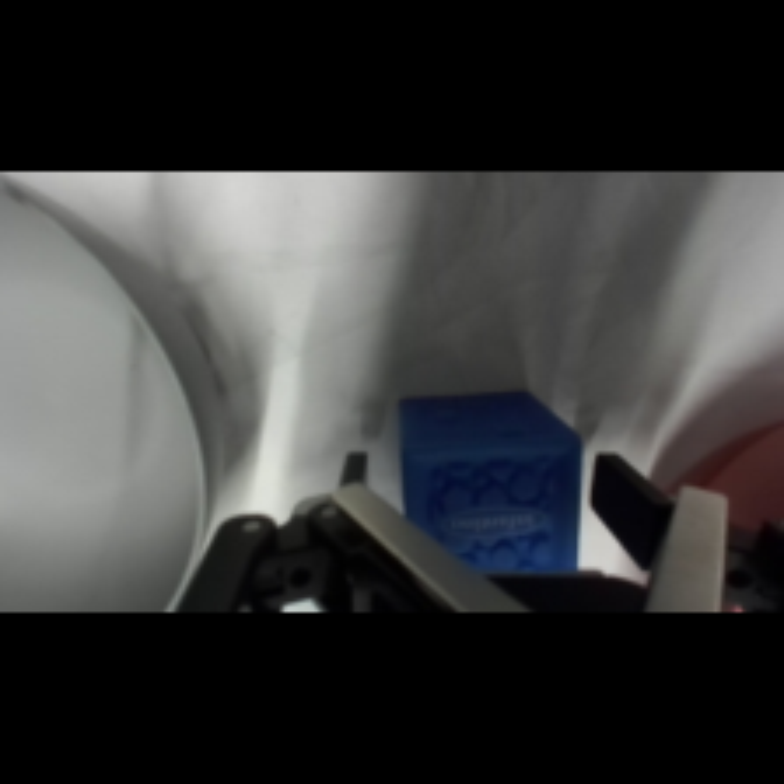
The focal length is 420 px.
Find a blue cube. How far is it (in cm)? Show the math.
Position in the image: (495, 481)
Edges: (404, 483), (579, 483)
Size in the image = 579 - 404 = 175 px
True size ≈ 5.5 cm
Distance from the camera = focal length × true size / size in the image = 420 × 5.5 / 175 = 13.2 cm
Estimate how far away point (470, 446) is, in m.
0.13
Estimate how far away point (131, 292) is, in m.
0.11
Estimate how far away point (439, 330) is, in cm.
16.6
